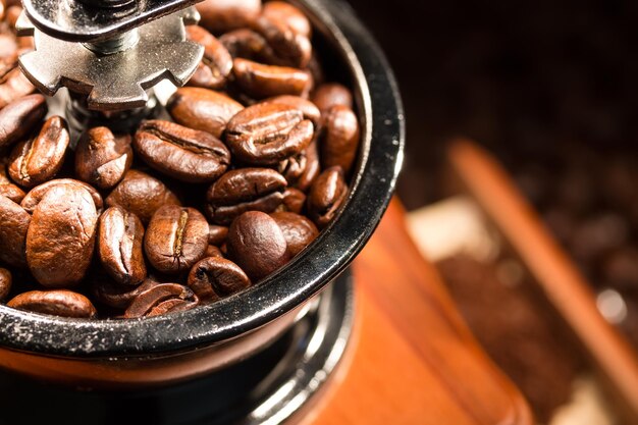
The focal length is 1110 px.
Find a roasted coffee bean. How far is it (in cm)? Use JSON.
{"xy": [61, 236], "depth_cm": 12.5}
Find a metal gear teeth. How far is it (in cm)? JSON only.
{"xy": [114, 68], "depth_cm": 13.3}
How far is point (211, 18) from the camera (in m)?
0.150
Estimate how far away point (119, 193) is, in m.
0.132
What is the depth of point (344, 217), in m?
0.134
